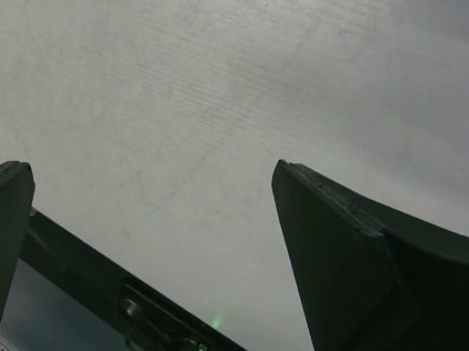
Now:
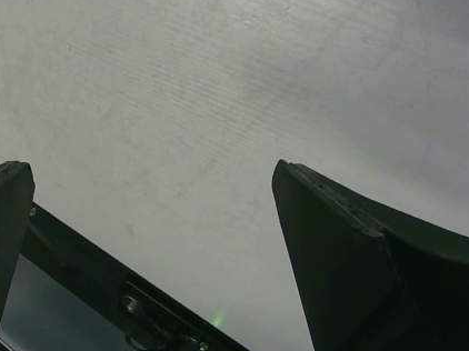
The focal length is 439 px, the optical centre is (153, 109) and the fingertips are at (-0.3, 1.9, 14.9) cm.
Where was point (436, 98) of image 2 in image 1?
[412, 89]
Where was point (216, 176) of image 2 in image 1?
[206, 174]
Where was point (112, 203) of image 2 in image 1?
[108, 206]
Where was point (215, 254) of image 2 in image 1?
[209, 255]
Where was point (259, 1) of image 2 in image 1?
[238, 0]
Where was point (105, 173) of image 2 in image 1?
[99, 176]
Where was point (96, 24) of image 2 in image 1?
[85, 29]
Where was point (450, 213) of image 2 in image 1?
[434, 202]
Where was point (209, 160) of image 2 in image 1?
[199, 159]
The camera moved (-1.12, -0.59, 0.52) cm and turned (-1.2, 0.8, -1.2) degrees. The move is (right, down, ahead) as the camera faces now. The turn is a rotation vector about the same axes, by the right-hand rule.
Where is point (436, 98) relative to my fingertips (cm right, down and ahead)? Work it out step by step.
Match in image 1: (412, 89)
Lens distortion: small
Corrected for the turn = (412, 89) rotated by (1.2, -0.8, 1.2) degrees = (405, 85)
Disparity in x = 405 - 436 = -31 px
Pixels from centre = 405 - 153 = 252 px
Depth = (focal length * move right - pixels from centre * move ahead) / disparity = (439 * (-1.12) - 252 * 0.52) / (-31) = (-491.68 - 131.04) / (-31) = -622.72 / (-31) = 20.1 cm
Right of the camera = (x - centre x) * depth / focal length = (436 - 153) * 20.1 / 439 = 13.0 cm
Down from the camera = (y - centre y) * depth / focal length = (98 - 109) * 20.1 / 439 = -0.5 cm
From the fingertips = (right, down, depth) - fingertips = (13.0, -0.5, 20.1) - (-0.3, 1.9, 14.9) = (13.3, -2.4, 5.2) cm
Between the fingers? no
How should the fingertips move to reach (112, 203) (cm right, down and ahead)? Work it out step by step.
Match in image 1: (108, 206)
Lens distortion: small
Corrected for the turn = (108, 206) rotated by (1.2, -0.8, 1.2) degrees = (100, 196)
Disparity in x = 100 - 112 = -12 px
Pixels from centre = 100 - 153 = -53 px
Depth = (focal length * move right - pixels from centre * move ahead) / disparity = (439 * (-1.12) - (-53) * 0.52) / (-12) = (-491.68 - (-27.56)) / (-12) = -464.12 / (-12) = 38.7 cm
Right of the camera = (x - centre x) * depth / focal length = (112 - 153) * 38.7 / 439 = -3.6 cm
Down from the camera = (y - centre y) * depth / focal length = (203 - 109) * 38.7 / 439 = 8.3 cm
From the fingertips = (right, down, depth) - fingertips = (-3.6, 8.3, 38.7) - (-0.3, 1.9, 14.9) = (-3.3, 6.4, 23.8) cm
Between the fingers? no
